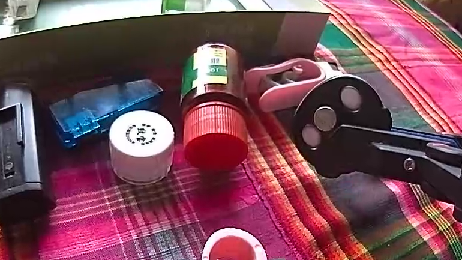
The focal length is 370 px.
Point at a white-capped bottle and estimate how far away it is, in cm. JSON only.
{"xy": [142, 145], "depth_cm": 14.5}
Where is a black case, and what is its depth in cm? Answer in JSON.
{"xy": [13, 151], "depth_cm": 12.8}
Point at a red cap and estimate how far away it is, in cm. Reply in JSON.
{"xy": [214, 109], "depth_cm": 15.1}
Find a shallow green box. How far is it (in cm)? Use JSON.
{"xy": [121, 43], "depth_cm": 17.8}
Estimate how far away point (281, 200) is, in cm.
16.3
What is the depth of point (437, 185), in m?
0.11
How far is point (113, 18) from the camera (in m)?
0.16
